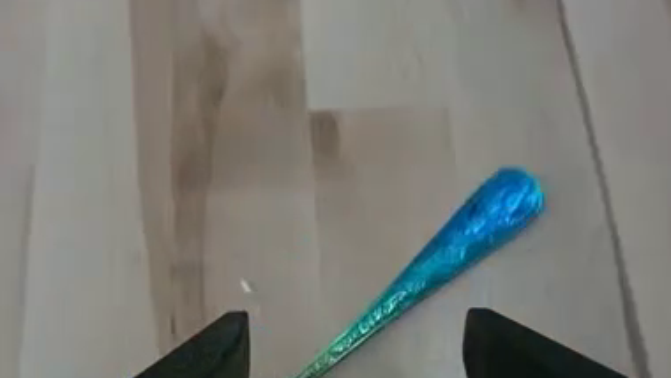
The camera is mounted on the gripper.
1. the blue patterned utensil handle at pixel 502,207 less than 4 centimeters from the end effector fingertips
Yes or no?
no
